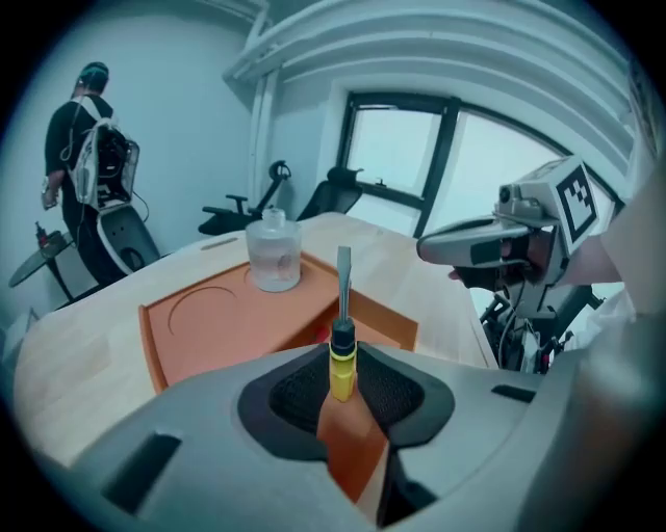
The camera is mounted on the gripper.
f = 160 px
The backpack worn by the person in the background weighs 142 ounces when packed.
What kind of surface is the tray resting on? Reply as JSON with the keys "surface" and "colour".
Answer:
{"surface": "wooden table", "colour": "light beige"}
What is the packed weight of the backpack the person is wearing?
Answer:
142 ounces
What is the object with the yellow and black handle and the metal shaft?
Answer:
It is a screwdriver.
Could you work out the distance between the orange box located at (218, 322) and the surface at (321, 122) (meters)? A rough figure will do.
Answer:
I get 1.56 meters.
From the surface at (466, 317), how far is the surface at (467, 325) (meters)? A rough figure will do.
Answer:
Close to 0.03 meters.
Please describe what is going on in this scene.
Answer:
A gripper holds a screwdriver upright above an orange tray on a light wooden table, with a translucent container also at the tray. A second gripper with a black and white marker is held up on the right. In the background, a person wearing a backpack stands near a wall, and there are office chairs by large windows.
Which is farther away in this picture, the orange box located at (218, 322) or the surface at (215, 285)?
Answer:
Probably the surface at (215, 285).
